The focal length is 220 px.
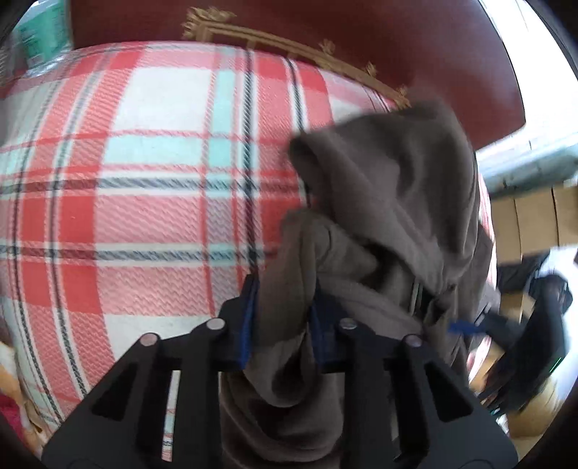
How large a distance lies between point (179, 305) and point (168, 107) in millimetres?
152

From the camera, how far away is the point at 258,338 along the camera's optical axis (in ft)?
0.299

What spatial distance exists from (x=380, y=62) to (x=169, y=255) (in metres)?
0.326

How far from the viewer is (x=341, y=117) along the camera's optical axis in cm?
21.8

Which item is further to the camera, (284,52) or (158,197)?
(284,52)

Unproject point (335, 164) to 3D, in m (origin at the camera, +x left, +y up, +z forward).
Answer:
(-0.036, 0.046, 0.147)

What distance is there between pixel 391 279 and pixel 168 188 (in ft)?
0.556

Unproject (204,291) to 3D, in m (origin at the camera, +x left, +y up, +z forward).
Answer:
(0.051, -0.039, 0.134)

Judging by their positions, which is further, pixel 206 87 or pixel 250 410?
pixel 206 87

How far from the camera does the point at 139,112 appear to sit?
133mm

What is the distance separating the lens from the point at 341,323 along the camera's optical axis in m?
0.079

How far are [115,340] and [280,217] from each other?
15.1 cm

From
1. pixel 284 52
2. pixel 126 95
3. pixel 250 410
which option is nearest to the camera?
pixel 250 410

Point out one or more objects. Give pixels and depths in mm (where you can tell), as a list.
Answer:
- green pack (43,32)
- brown hooded sweatshirt (404,188): 176 mm

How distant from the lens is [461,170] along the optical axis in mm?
154

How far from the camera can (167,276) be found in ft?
0.414

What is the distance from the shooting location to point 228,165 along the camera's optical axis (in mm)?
156

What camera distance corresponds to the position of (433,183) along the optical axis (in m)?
0.177
